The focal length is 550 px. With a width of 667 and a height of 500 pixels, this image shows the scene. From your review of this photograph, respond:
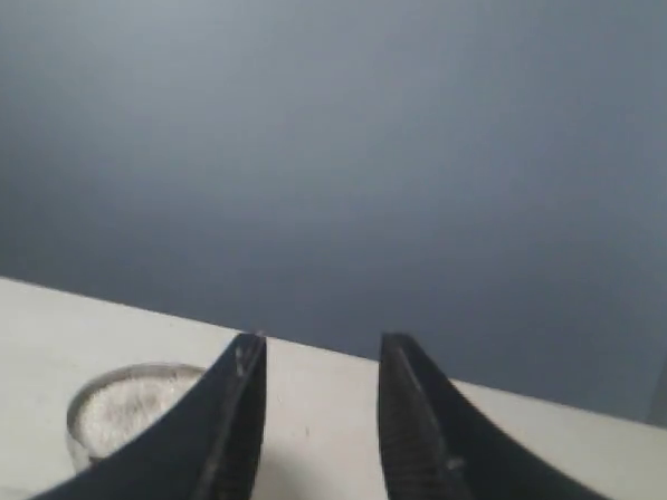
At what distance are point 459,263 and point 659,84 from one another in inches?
16.34

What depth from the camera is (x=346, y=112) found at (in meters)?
0.928

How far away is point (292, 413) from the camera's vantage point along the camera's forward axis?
581 millimetres

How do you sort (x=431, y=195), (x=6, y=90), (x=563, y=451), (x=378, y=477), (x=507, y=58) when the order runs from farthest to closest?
(x=6, y=90) > (x=431, y=195) > (x=507, y=58) > (x=563, y=451) > (x=378, y=477)

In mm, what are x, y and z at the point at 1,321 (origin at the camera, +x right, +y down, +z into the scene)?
(-395, 85, 663)

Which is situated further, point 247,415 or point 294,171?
point 294,171

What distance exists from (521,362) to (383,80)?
0.550 m

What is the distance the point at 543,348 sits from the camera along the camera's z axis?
987 millimetres

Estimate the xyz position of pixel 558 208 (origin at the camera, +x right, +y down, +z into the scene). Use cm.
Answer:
(37.3, -7.0, 92.2)

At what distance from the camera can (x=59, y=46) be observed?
982 millimetres

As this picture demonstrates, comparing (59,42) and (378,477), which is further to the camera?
(59,42)

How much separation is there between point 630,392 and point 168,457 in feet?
3.572

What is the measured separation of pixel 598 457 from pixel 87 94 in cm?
97.3

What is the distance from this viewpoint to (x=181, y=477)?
67mm

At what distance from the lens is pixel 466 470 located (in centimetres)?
7.1

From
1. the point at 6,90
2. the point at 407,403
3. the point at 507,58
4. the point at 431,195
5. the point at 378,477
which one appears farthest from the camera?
the point at 6,90

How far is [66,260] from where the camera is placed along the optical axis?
1104mm

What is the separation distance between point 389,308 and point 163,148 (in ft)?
1.659

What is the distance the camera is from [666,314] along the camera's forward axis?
94.5 centimetres

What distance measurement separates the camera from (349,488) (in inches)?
19.25

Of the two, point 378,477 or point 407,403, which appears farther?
point 378,477

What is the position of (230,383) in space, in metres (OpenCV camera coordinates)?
(-0.017, 0.022, 0.092)

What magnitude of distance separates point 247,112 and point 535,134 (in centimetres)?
48.7
